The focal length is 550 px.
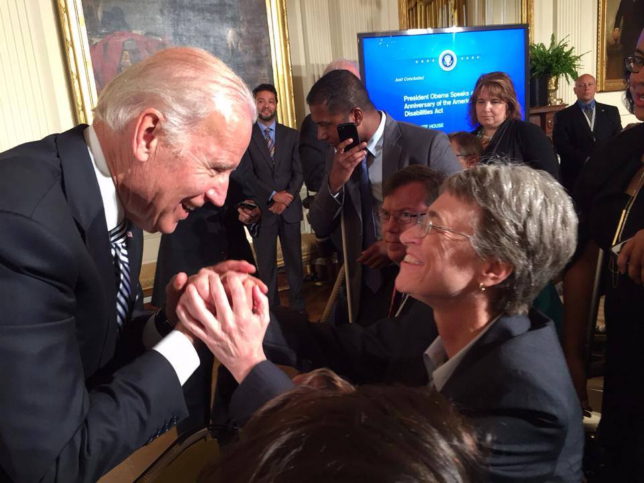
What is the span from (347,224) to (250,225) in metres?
1.76

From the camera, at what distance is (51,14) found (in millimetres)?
4730

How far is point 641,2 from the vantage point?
770 centimetres

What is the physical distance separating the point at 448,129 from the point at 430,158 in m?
3.07

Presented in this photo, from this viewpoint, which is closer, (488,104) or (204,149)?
(204,149)

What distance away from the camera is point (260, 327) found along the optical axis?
1.22 m

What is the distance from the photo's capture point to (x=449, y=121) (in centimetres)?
553

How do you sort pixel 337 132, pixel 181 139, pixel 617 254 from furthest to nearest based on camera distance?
pixel 337 132 > pixel 617 254 > pixel 181 139

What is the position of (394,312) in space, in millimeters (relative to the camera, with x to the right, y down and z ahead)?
(283, 278, 2150)

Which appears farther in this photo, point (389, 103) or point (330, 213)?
point (389, 103)

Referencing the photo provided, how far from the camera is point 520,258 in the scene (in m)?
1.36

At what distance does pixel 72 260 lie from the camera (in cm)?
98

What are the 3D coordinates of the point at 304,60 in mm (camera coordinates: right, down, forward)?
(-196, -1993, 6035)

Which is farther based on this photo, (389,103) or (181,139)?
(389,103)

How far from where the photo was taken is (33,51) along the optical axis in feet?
15.3

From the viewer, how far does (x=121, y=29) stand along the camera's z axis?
5.01 metres

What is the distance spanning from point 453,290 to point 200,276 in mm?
642

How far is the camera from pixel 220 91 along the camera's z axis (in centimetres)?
117

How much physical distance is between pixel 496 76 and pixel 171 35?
3194mm

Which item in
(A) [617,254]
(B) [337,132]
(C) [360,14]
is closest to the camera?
(A) [617,254]

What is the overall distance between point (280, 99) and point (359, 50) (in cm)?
123

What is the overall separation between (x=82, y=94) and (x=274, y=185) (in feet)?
6.22

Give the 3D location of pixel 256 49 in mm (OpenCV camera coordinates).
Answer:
(-678, -1984, 5672)
